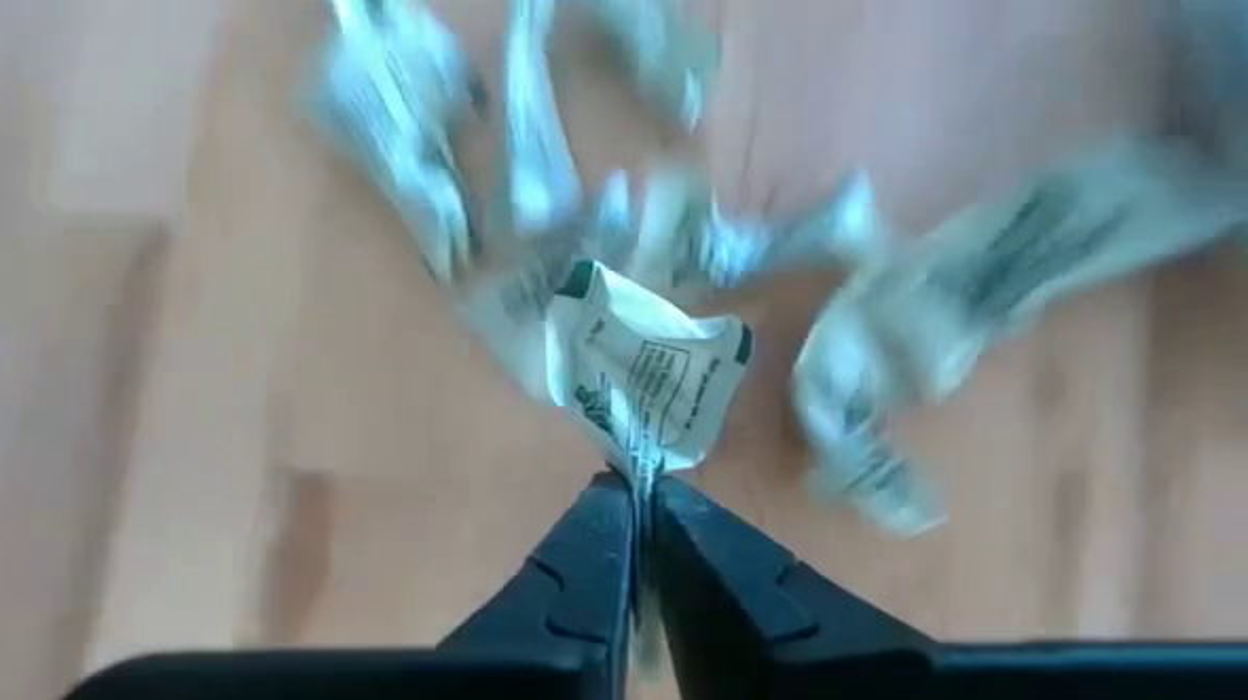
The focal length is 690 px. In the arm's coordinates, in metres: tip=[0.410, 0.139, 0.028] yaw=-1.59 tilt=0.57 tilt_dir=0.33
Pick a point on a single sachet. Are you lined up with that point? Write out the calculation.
Single sachet: pixel (648, 379)
Going straight down, the gripper lands at: (665, 501)
Error right in the picture ≈ 0.001 m
Error up in the picture ≈ 0.019 m
Picture right, in the arm's axes = (cos(yaw), sin(yaw)) = (cos(-1.59), sin(-1.59)) = (-0.019, -1.000)
Picture up, in the arm's axes = (-sin(yaw), cos(yaw)) = (1.000, -0.019)
Move = error right × picture right + error up × picture up = 0.001 × (-0.019, -1.000) + 0.019 × (1.000, -0.019) = (0.019, -0.001) m
Target = tip + move = (0.410, 0.139) + (0.019, -0.001) = (0.429, 0.138) m
Distance to move = √(0.019² + (-0.001)²) = 0.019 m
Lined up (within 0.02 m)? 0.019 < 0.02, so yes
